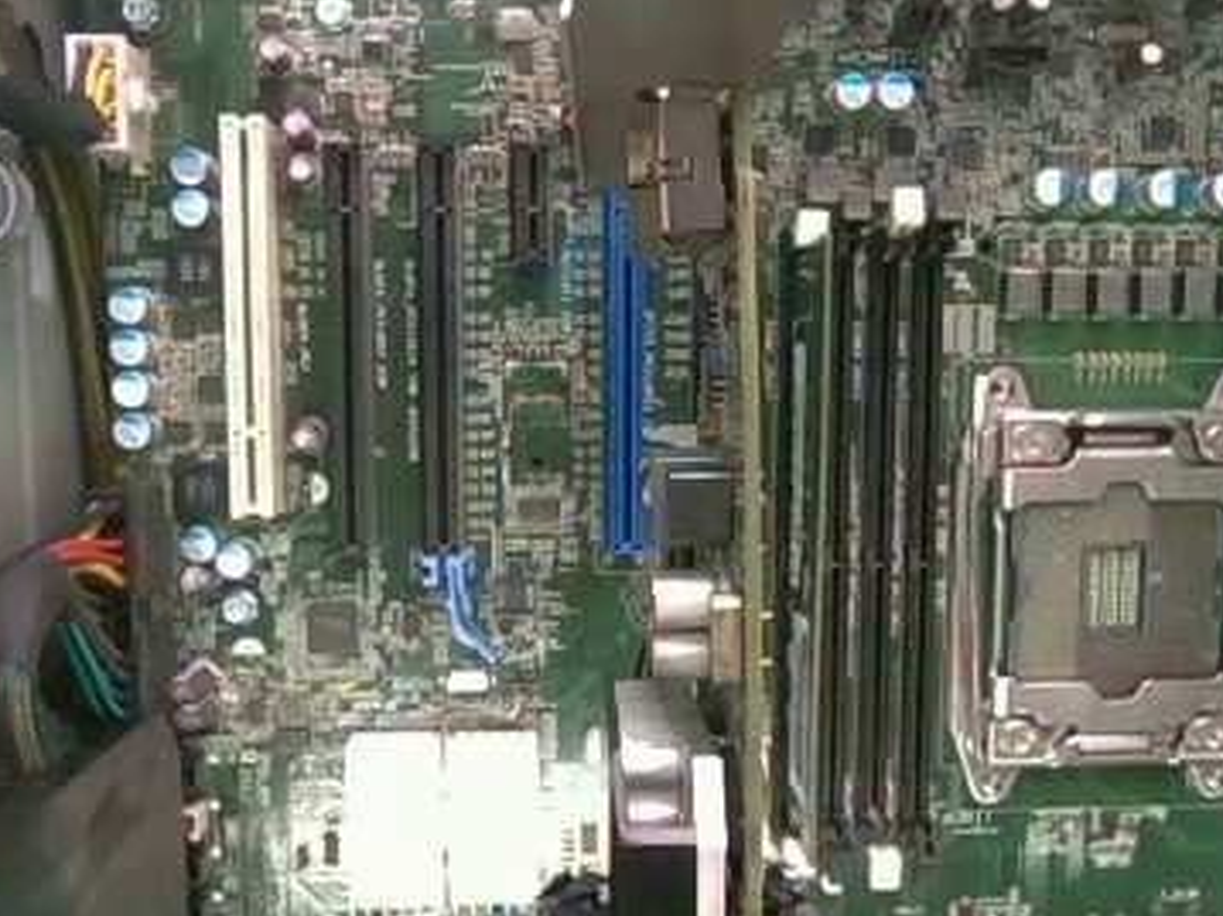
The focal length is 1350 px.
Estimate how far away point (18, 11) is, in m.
0.268
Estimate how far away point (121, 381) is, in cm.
29.4
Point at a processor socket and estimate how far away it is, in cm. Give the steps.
Pixel: (1111, 528)
Edge pixels: (1108, 762), (1113, 410)
Apparent span = √((1113 − 1108)² + (762 − 410)²) = 352 px
Actual span ≈ 8.3 cm
Depth = focal length × actual span / apparent span = 1350 × 8.3 / 352 = 31.8 cm
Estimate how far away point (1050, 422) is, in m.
0.309
